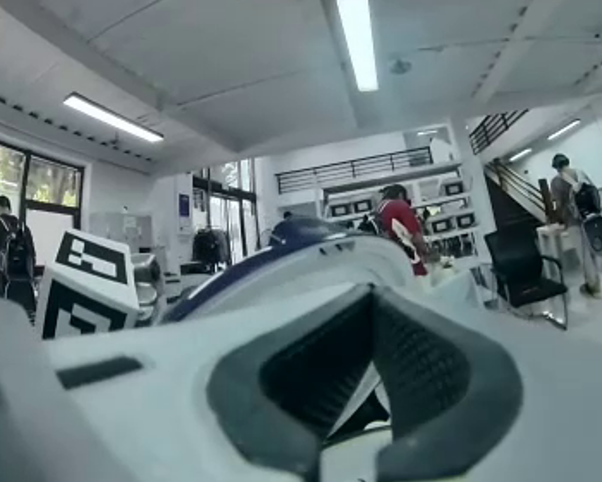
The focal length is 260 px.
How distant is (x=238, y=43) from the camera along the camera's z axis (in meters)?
1.81

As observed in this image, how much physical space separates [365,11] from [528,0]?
165.5cm

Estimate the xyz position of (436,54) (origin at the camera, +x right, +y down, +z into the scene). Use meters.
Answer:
(1.297, -1.843, 1.903)

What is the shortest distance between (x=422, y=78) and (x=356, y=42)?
4.910 feet

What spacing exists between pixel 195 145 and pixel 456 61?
12.850 feet

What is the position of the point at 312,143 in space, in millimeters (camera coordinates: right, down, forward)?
(122, -1411, 3686)

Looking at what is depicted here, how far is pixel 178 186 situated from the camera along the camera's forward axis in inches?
184.06

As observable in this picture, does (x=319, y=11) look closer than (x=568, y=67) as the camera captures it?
Yes

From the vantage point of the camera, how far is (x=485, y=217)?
9.584 ft

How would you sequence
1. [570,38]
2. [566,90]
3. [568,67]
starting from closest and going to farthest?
[570,38]
[568,67]
[566,90]

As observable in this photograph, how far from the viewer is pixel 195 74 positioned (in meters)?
2.20

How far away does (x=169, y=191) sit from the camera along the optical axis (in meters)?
4.70

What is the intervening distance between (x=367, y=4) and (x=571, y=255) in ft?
11.87

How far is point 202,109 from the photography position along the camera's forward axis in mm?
2879

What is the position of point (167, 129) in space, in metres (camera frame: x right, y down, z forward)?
(-1.893, -1.381, 3.332)

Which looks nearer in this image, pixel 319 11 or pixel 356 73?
pixel 319 11

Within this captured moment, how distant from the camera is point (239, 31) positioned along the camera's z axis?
1674 mm

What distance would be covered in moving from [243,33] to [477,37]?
221.6 cm

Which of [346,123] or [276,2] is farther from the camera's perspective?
[346,123]

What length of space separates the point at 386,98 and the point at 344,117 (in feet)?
2.25

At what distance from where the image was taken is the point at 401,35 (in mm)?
1681

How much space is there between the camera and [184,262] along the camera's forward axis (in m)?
4.72

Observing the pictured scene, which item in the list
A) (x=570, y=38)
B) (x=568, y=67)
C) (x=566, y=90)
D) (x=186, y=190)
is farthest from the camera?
(x=186, y=190)
